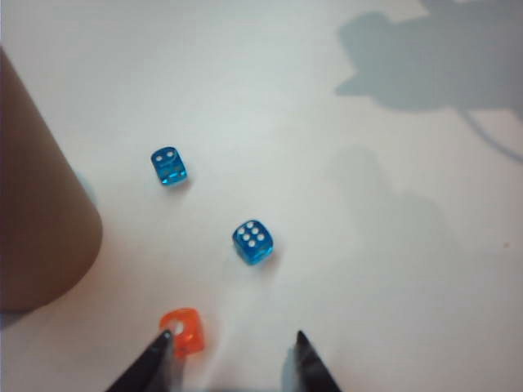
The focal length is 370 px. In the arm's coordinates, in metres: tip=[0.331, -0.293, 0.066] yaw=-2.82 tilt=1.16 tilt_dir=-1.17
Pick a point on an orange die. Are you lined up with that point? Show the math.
Orange die: at (184, 331)
Where the gripper would land if lowered straight down: (253, 372)
Error right in the picture ≈ -0.020 m
Error up in the picture ≈ 0.010 m
Picture right, in the arm's axes = (cos(yaw), sin(yaw)) = (cos(-2.82), sin(-2.82)) = (-0.949, -0.316)
Picture up, in the arm's axes = (-sin(yaw), cos(yaw)) = (0.316, -0.949)
Move = error right * picture right + error up * picture up = -0.020 * (-0.949, -0.316) + 0.010 * (0.316, -0.949) = (0.022, -0.003) m
New position = tip + move = (0.331, -0.293) + (0.022, -0.003) = (0.353, -0.296) m
Length of the move = sqrt(0.022^2 + (-0.003)^2) = 0.022 m
Lined up (within 0.02 m)? 0.022 >= 0.02, so no
